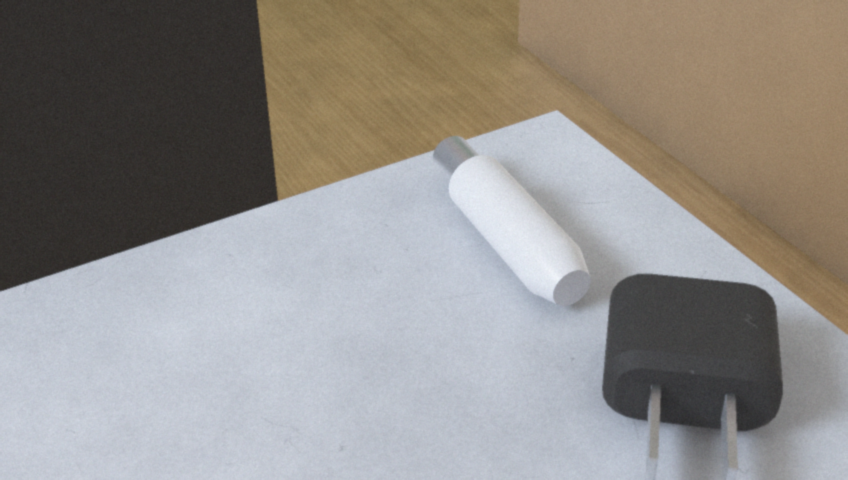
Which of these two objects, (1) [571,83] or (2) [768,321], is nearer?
(2) [768,321]

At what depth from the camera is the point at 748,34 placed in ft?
4.464

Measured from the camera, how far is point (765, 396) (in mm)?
206

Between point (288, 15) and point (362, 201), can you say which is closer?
point (362, 201)

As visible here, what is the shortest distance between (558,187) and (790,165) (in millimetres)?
1161

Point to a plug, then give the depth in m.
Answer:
(513,223), 0.246 m

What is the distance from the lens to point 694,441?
0.700ft

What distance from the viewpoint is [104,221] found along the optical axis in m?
0.536

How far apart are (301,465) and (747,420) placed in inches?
3.11

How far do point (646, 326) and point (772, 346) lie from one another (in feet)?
0.073

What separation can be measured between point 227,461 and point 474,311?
60mm

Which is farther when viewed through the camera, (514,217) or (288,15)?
(288,15)

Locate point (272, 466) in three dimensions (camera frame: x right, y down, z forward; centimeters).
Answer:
(-2.7, 4.0, 21.0)

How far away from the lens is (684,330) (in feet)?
0.693

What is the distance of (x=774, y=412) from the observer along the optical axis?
0.210 meters

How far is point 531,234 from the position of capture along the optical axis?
0.793ft

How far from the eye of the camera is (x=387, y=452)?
0.212m

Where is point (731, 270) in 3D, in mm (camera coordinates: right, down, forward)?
(65, 6, 252)
